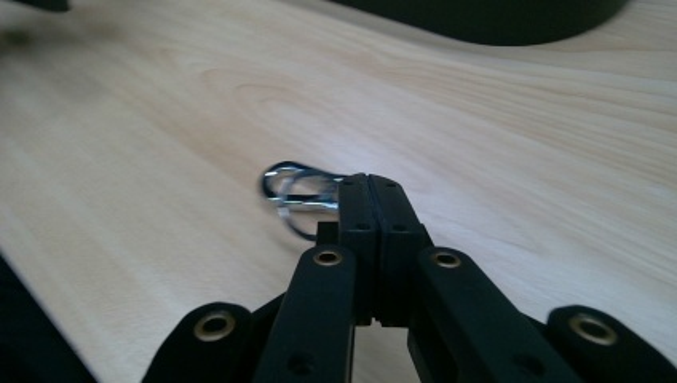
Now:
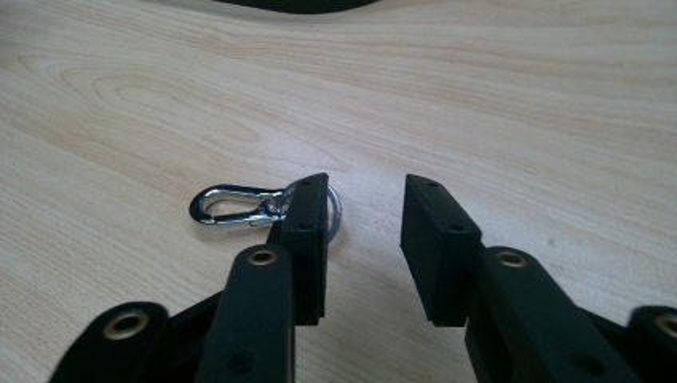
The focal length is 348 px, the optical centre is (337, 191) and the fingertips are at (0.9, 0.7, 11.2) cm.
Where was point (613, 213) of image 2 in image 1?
out of view
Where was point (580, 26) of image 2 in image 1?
out of view
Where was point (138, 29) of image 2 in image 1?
[283, 35]
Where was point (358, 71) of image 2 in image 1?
[545, 124]
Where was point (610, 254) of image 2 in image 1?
out of view
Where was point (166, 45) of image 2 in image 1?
[315, 58]
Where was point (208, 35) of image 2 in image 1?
[361, 53]
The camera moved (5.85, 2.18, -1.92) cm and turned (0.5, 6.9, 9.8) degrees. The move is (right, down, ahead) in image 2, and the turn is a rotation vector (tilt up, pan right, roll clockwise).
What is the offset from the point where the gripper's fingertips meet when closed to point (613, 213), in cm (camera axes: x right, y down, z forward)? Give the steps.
Same point in image 1: out of view, so can't triangulate
Depth by eye ≈ 13.1 cm
Right of the camera = (x − centre x) × depth / focal length = (613 − 337) × 13.1 / 348 = 10.4 cm
Down from the camera = (y − centre y) × depth / focal length = (213 − 191) × 13.1 / 348 = 0.8 cm
From the fingertips = (right, down, depth) − fingertips = (10.4, 0.8, 13.1) − (0.9, 0.7, 11.2) = (9.5, 0.1, 1.9) cm
If I closed now, would that point be between the fingertips? no
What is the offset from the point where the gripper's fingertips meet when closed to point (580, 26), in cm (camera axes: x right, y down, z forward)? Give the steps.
Same point in image 1: out of view, so can't triangulate
Depth by eye ≈ 18.3 cm
Right of the camera ≈ 12.9 cm
Down from the camera ≈ -8.8 cm
From the fingertips = (right, down, depth) − fingertips = (12.9, -8.8, 18.3) − (0.9, 0.7, 11.2) = (12.0, -9.5, 7.1) cm
If I closed now, would that point be between the fingertips? no
